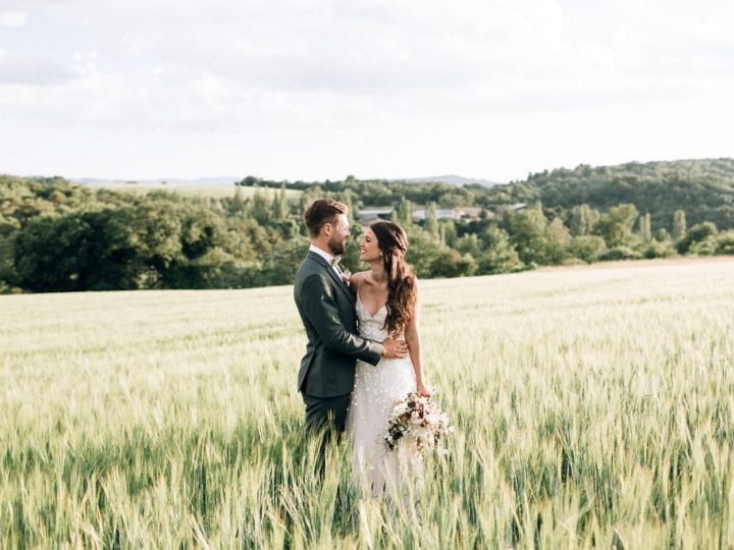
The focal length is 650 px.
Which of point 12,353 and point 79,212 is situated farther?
point 79,212

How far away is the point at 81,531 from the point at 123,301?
3606 cm

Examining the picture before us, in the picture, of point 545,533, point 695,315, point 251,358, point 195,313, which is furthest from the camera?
point 195,313

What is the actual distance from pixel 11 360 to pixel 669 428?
13.4 metres

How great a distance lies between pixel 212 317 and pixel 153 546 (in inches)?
847

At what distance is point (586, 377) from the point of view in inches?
205

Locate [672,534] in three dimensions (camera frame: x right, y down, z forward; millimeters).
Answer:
(1088, 925, 2320)

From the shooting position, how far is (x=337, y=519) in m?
2.69

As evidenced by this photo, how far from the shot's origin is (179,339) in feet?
53.6

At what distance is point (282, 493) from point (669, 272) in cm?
4377

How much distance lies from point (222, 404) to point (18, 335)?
18285 millimetres

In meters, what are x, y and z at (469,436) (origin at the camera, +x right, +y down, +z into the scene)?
(0.55, 0.87, 3.51)

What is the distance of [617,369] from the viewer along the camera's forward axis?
5.34 metres

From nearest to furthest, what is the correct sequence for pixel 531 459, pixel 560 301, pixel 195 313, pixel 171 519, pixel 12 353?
pixel 171 519, pixel 531 459, pixel 12 353, pixel 560 301, pixel 195 313

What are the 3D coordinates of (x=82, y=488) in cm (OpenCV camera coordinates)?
(-144, 108, 329)

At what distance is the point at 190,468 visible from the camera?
126 inches

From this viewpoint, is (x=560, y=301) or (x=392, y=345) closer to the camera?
(x=392, y=345)

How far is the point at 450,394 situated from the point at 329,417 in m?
1.18

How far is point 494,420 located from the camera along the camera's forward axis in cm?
386

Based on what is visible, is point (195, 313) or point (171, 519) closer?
point (171, 519)

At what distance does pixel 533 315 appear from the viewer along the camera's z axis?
13.9m

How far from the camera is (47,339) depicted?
1803 centimetres

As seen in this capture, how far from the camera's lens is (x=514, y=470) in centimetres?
279
